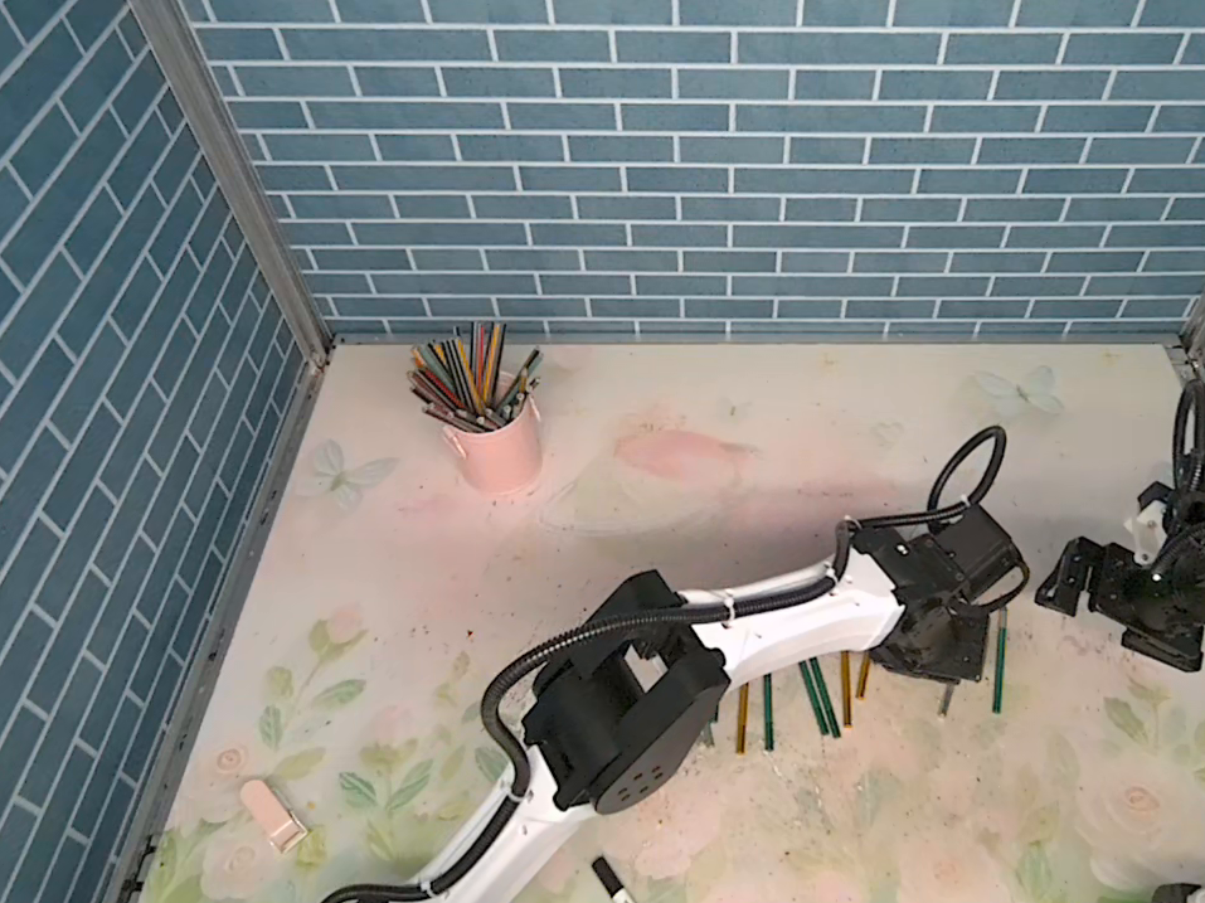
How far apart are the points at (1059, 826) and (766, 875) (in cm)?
27.2
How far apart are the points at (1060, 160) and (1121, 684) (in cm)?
57.9
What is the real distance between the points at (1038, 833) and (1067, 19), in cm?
78.9
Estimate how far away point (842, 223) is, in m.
1.129
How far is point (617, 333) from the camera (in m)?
1.270
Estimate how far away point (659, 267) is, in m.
1.185
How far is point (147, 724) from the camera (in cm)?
90.6
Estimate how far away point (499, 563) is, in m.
1.022
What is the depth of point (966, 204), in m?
1.113
